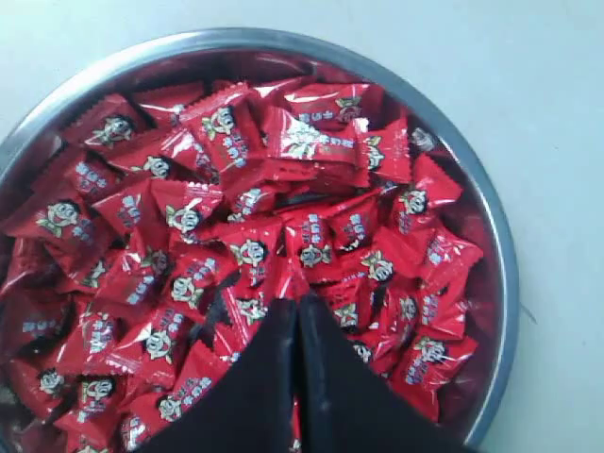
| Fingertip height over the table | 111 millimetres |
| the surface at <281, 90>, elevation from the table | 23 millimetres |
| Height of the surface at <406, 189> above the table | 24 millimetres |
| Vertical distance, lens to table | 227 millimetres |
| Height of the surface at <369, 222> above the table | 18 millimetres |
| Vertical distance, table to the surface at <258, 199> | 19 millimetres |
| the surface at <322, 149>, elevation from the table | 37 millimetres |
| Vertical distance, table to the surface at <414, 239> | 25 millimetres |
